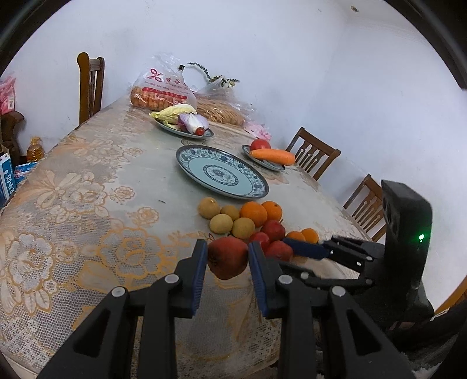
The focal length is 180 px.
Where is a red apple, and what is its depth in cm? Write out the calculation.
Location: (258, 144)
Edges: (250, 145), (269, 143)
Size in the image = sqrt((269 - 250)^2 + (145 - 143)^2) = 19 px
Real size: about 5.7 cm
Distance = focal length * real size / size in the image = 180 * 5.7 / 19 = 54.0 cm
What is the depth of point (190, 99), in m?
0.594
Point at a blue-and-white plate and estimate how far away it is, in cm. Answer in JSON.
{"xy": [185, 133], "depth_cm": 39.5}
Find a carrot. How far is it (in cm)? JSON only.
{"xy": [281, 157], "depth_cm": 49.3}
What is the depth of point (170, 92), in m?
0.547
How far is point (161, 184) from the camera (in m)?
0.232
